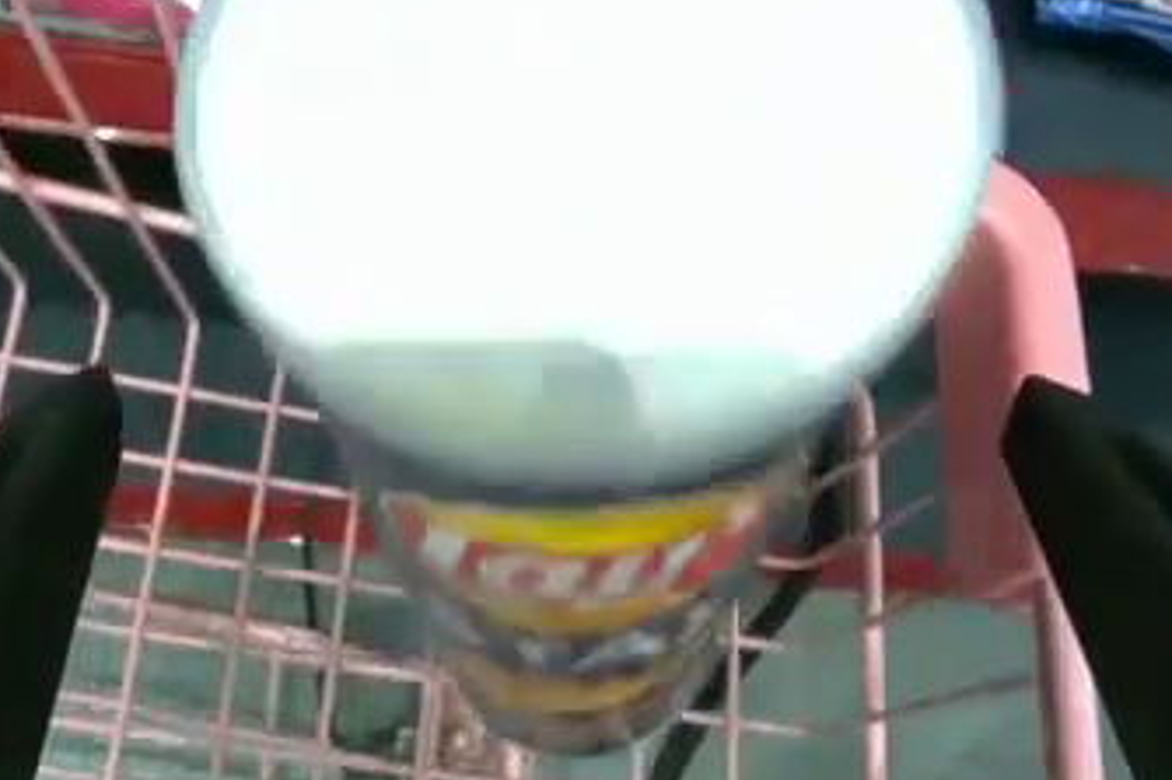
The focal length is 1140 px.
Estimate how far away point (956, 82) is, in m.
0.104
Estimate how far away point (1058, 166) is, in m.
0.486
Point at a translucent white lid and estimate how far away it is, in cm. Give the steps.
Location: (592, 110)
Endpoints: (180, 148), (995, 148)
Size in pixels = 995 - 180 = 815 px
Physical size ~ 7.5 cm
Distance = focal length * physical size / size in pixels = 1140 * 7.5 / 815 = 10.5 cm
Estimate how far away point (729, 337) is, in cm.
9.9
